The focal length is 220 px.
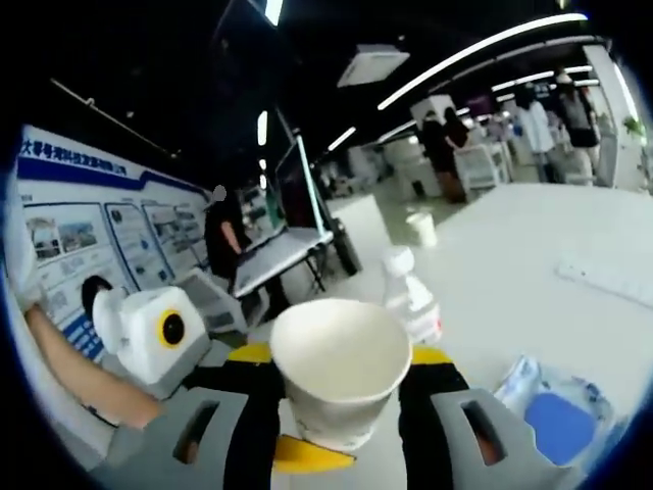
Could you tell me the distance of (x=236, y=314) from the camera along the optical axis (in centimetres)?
136.7

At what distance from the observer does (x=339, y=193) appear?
4961mm

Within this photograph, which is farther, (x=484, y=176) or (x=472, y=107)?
(x=472, y=107)

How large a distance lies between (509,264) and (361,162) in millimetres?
4834

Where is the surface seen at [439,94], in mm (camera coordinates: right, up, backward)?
(2189, 3295, -3339)

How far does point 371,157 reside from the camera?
4.628 m

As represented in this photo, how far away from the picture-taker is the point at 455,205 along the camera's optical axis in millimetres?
3014

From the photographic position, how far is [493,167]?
74.13 inches

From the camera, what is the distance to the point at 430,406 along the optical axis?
5.2cm

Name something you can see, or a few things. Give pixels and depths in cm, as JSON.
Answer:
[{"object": "cup", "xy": [337, 373], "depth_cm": 7.4}, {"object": "bottle", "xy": [411, 301], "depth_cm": 19.6}]

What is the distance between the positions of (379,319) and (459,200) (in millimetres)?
3441

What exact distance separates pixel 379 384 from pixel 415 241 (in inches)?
24.07

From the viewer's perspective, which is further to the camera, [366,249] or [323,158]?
[323,158]

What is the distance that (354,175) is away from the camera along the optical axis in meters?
4.826

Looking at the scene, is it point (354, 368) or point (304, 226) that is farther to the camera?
point (304, 226)

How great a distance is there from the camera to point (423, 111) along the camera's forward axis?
371.2cm

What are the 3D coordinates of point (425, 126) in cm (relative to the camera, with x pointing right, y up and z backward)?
(138.2, 189.9, -273.9)

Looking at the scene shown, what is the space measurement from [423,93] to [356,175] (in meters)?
2.547
